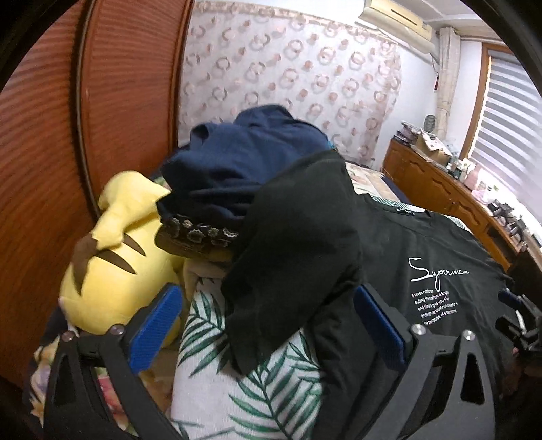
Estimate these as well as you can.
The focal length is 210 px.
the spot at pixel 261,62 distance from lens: 148.4 cm.
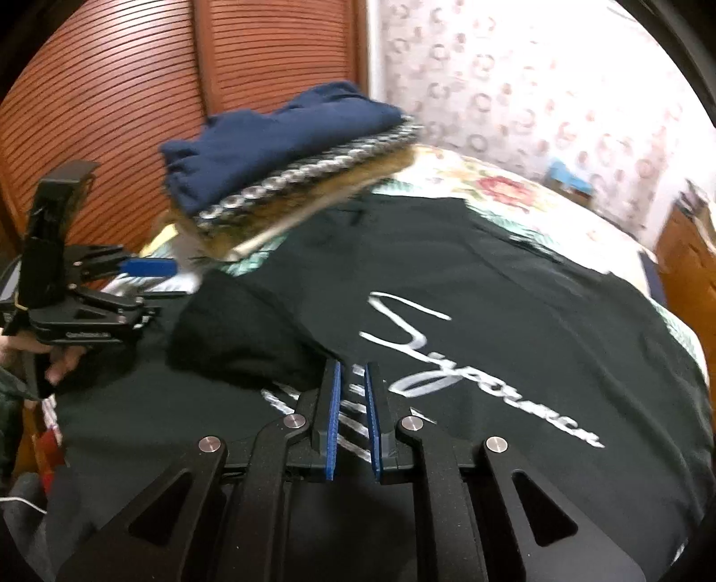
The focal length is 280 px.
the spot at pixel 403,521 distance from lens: 9.5 cm.
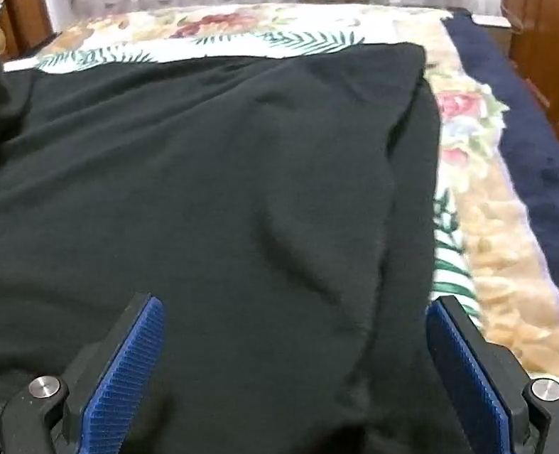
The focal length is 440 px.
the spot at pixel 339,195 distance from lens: 19.0 cm.
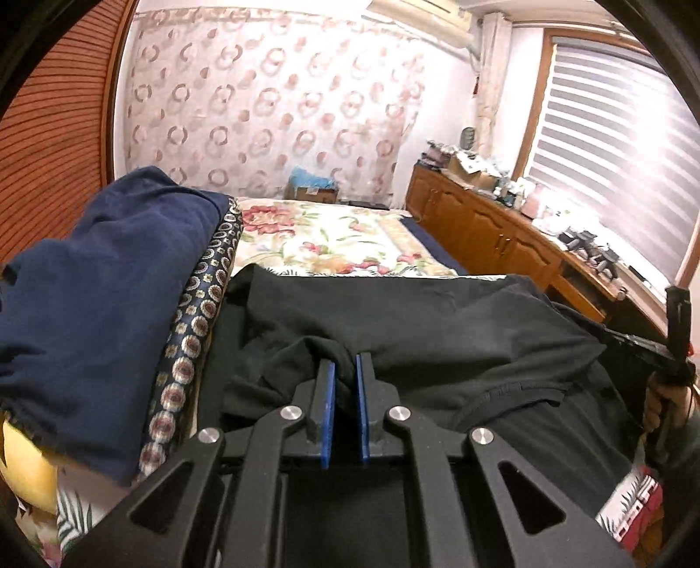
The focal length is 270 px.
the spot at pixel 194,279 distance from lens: 18.7 cm.
